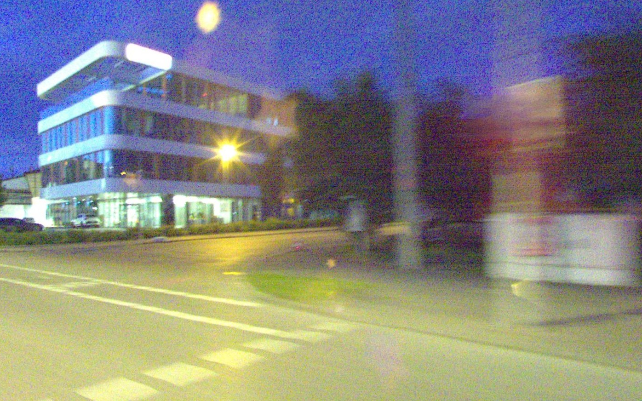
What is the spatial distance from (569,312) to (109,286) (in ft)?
38.6

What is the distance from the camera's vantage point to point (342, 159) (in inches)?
640

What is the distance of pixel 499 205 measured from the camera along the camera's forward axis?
59.3ft

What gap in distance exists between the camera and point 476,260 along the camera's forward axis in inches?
564

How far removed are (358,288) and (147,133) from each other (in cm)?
3458

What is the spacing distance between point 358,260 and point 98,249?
18.3 meters

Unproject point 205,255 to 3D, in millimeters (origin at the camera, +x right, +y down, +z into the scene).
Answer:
(-6074, 2806, 23589)

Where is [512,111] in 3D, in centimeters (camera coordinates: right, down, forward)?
(257, -117, 657)

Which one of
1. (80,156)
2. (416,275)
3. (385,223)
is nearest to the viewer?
(416,275)

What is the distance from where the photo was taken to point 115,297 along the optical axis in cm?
1111

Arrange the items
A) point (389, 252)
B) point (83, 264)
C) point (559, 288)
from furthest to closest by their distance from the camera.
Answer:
1. point (83, 264)
2. point (389, 252)
3. point (559, 288)

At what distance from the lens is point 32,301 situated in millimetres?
10285

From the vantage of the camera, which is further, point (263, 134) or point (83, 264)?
point (263, 134)

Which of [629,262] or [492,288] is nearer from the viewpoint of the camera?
[629,262]

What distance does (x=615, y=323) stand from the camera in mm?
7291

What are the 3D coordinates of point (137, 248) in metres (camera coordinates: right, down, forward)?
(-11.63, 2.92, 27.97)

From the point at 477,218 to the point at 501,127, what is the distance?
42.8 feet

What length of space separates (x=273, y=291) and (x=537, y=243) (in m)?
5.92

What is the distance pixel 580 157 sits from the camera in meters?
13.0

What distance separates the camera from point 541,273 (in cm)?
1043

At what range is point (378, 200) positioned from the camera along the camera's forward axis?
15.9 m

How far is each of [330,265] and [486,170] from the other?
6.00 m

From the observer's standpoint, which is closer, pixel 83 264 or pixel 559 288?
pixel 559 288
